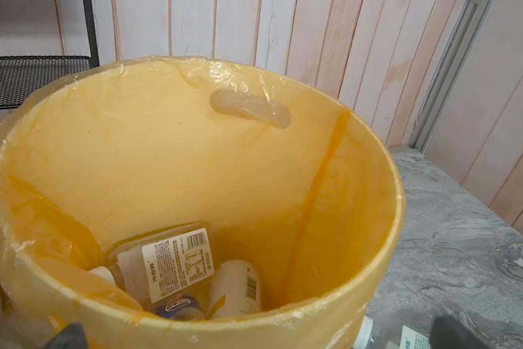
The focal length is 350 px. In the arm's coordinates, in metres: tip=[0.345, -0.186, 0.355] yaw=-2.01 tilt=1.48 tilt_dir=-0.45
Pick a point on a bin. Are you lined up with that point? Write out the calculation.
Bin: pixel (391, 229)
Spot straight below the gripper: below the picture
Offset right in the picture ~ 0.084 m
Offset up in the picture ~ 0.090 m
Picture right, in the arm's axes = (cos(yaw), sin(yaw)) = (cos(-2.01), sin(-2.01)) = (-0.425, -0.905)
Picture up, in the arm's axes = (-sin(yaw), cos(yaw)) = (0.905, -0.425)
Move = offset right * picture right + offset up * picture up = 0.084 * (-0.425, -0.905) + 0.090 * (0.905, -0.425) = (0.046, -0.114) m
Goal = tip + move = (0.345, -0.186) + (0.046, -0.114) = (0.391, -0.300) m
Length of the move = sqrt(0.046**2 + (-0.114)**2) = 0.123 m
Lined up (within 0.02 m)? 0.123 >= 0.02, so no
